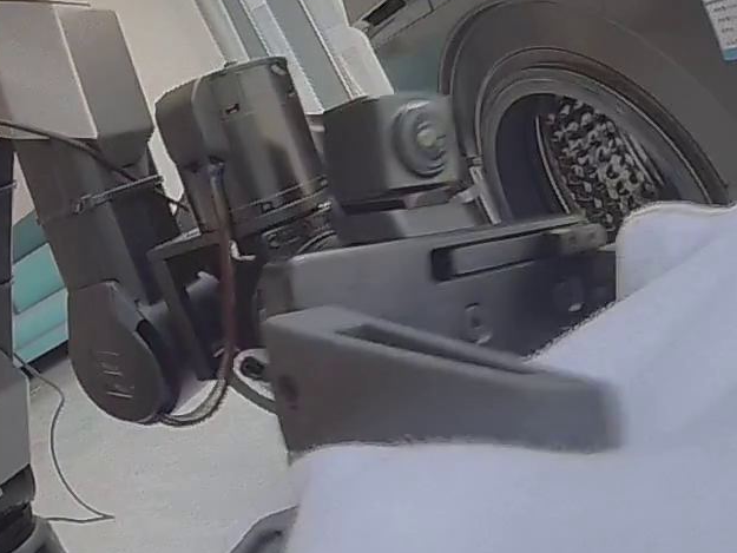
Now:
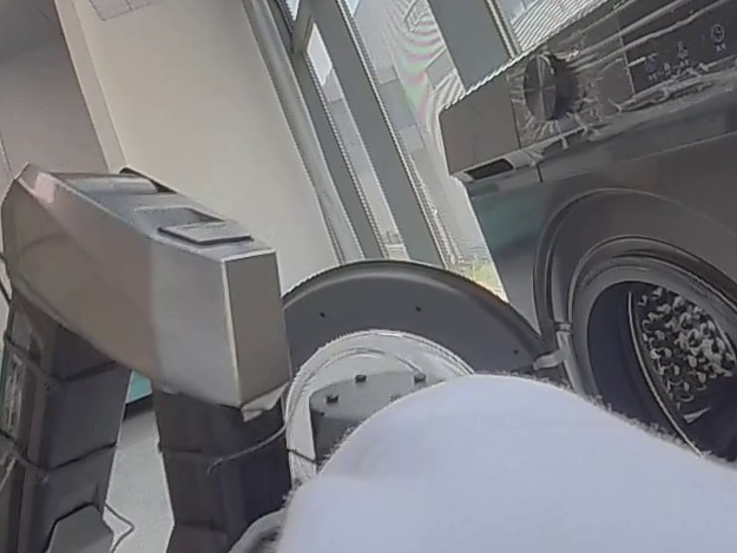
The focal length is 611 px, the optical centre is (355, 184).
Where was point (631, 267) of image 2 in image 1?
[527, 80]
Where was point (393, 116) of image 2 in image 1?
[317, 16]
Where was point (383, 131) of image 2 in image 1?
[308, 30]
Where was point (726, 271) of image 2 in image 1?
[613, 63]
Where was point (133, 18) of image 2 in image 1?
out of view
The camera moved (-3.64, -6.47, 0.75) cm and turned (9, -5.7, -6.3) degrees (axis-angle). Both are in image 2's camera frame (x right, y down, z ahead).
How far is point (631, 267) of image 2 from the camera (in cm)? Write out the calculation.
Same point in image 1: (527, 80)
Lens distortion: too large to triangulate
Estimated depth: about 52.4 cm
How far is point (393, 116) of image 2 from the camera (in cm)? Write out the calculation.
Same point in image 1: (317, 16)
Lens distortion: small
Corrected for the turn = (317, 16) rotated by (-9, 5.7, 6.3) degrees = (391, 116)
Shift in x = 391 - 393 = -2 px, too small to triangulate
Estimated depth: about 315.6 cm
